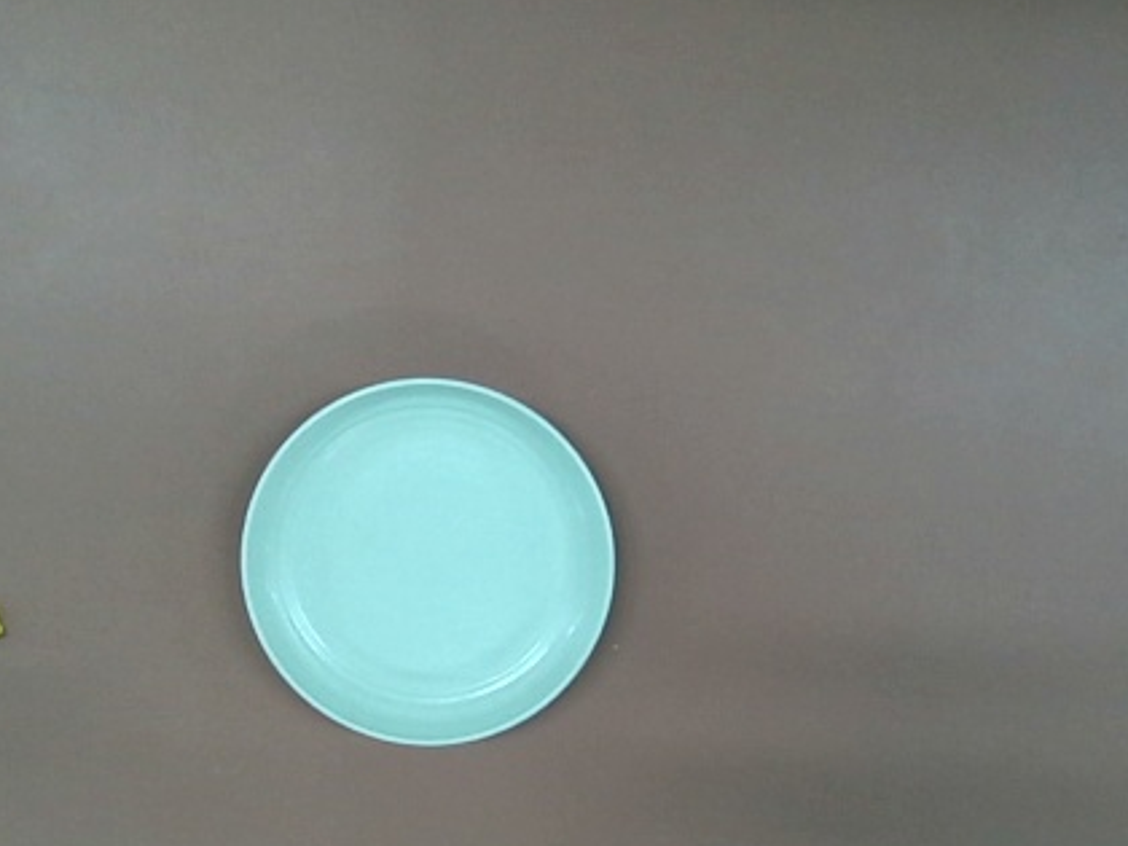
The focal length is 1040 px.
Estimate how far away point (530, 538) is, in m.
0.572
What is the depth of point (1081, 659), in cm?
58.6
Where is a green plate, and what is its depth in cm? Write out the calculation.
Position in the image: (425, 562)
Edges: (240, 562), (616, 562)
Apparent size = 616 - 240 = 376 px
Real size: about 20.2 cm
Distance = focal length * real size / apparent size = 1040 * 20.2 / 376 = 55.9 cm
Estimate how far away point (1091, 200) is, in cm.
54.1
